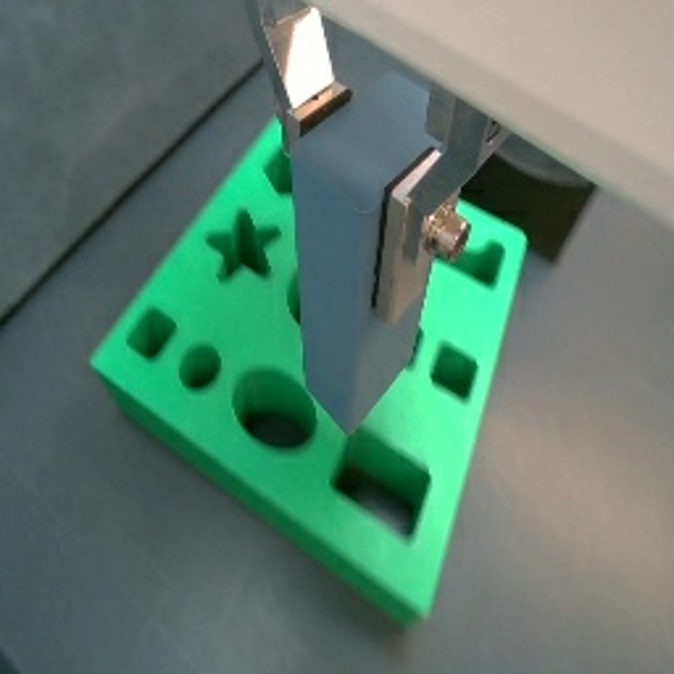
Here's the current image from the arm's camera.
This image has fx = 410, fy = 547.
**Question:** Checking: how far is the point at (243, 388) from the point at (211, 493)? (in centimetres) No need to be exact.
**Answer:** about 6 centimetres

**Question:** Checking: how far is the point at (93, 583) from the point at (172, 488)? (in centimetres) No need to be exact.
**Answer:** about 6 centimetres

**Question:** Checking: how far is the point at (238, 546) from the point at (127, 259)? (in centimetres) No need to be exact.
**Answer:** about 22 centimetres

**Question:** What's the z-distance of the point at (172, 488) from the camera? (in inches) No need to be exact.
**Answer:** about 11 inches

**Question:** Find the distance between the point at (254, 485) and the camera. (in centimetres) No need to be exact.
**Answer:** about 23 centimetres

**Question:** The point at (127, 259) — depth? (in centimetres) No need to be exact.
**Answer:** about 36 centimetres

